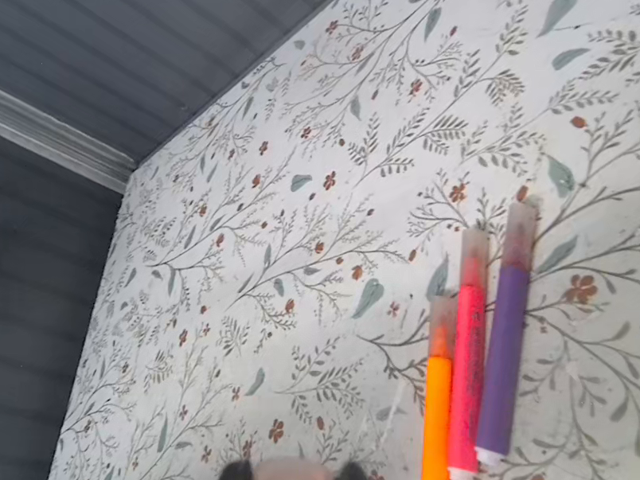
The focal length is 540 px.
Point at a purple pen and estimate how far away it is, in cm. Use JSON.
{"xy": [501, 368], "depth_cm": 28.1}
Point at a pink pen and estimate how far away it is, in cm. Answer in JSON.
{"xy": [475, 242], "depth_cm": 33.5}
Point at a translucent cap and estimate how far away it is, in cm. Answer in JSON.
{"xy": [443, 308], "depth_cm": 32.5}
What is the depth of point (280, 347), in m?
0.444
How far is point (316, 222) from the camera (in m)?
0.476
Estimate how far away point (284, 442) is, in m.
0.399
